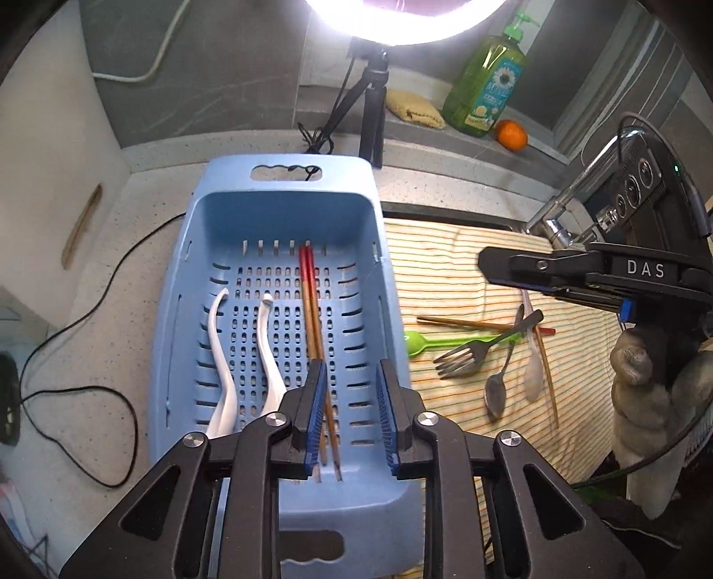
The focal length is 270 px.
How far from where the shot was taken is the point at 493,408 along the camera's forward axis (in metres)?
0.235

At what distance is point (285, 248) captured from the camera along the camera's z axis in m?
0.296

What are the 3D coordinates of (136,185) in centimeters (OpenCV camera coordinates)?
(-33.7, -17.3, 30.5)

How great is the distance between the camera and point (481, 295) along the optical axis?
0.979ft

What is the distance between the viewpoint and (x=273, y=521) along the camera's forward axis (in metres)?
0.045

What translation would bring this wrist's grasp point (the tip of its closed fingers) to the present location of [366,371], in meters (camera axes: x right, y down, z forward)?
(0.014, 0.034, 0.115)

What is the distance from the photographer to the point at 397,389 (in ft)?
0.312

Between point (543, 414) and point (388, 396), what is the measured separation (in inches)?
11.06

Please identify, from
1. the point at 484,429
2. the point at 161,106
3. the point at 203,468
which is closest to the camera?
the point at 203,468

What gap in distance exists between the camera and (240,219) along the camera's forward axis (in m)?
0.258

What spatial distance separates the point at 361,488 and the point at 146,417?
206 mm

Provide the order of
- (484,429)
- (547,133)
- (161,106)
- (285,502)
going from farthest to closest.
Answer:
1. (547,133)
2. (161,106)
3. (484,429)
4. (285,502)

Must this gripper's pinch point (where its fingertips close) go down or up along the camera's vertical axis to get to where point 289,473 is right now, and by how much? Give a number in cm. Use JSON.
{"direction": "down", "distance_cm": 1.7}

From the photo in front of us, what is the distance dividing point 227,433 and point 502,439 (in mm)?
193

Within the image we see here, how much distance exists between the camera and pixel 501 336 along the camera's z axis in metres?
0.267

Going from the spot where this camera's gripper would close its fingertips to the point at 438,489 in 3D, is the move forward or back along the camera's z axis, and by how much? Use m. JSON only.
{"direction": "back", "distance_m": 0.079}

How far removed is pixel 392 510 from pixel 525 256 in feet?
0.564

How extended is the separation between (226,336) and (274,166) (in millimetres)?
179

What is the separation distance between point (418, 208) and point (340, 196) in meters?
0.186

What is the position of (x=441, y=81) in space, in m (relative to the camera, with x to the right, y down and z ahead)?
(0.176, -0.422, 0.394)

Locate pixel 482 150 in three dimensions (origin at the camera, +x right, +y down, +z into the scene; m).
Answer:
(0.248, -0.277, 0.425)

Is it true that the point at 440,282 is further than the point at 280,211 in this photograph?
Yes

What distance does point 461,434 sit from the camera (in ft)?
0.226

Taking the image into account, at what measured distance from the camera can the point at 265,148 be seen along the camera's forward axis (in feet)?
1.187

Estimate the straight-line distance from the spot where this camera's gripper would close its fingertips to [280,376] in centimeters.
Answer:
11.0

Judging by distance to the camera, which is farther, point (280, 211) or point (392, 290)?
point (280, 211)

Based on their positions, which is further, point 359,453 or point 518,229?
point 518,229
